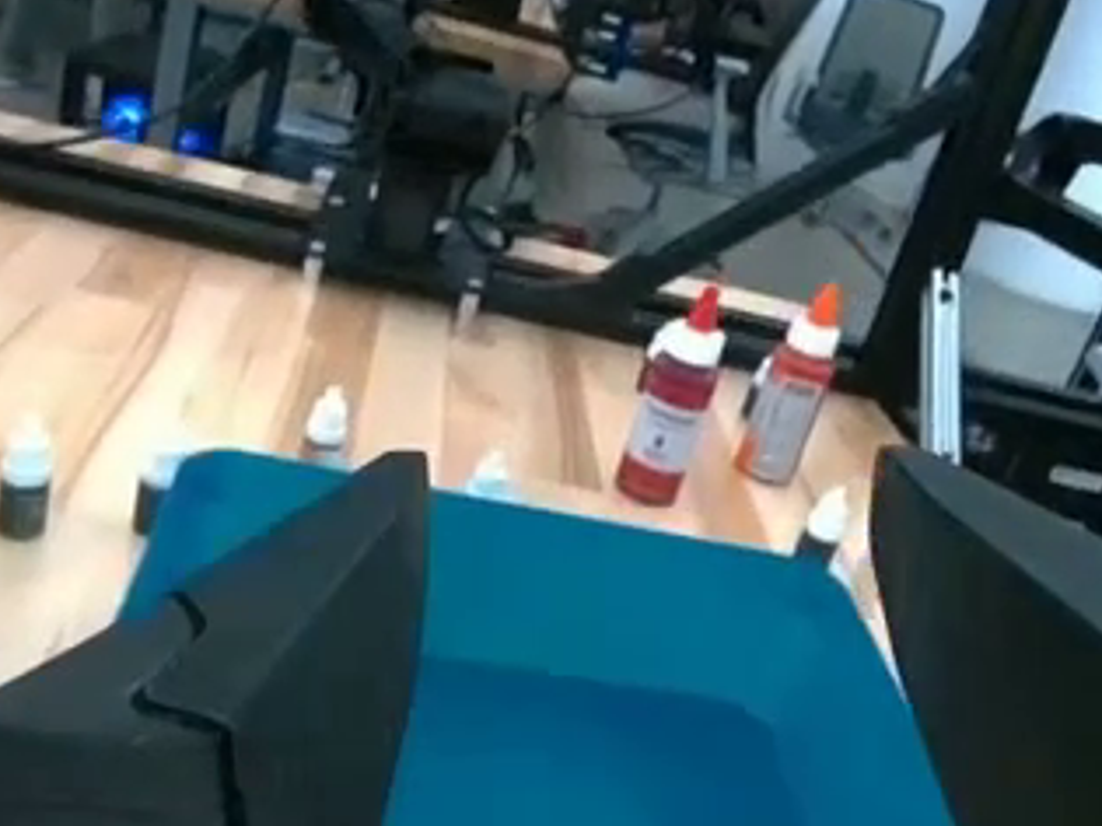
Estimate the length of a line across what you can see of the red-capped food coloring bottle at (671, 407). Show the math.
True span ≈ 11.9 cm
Edges: (644, 503), (705, 288)
Span in the image = √((705 - 644)² + (503 - 288)²) = 223 px
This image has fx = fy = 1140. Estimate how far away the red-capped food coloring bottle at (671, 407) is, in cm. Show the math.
Depth = focal length · true span / span in the image = 1140 · 11.9 / 223 = 60.8 cm
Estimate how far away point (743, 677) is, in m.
0.467
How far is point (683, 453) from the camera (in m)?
0.599
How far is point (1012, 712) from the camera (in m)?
0.079
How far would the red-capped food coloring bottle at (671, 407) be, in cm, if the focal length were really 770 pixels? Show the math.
Depth = focal length · true span / span in the image = 770 · 11.9 / 223 = 41.1 cm
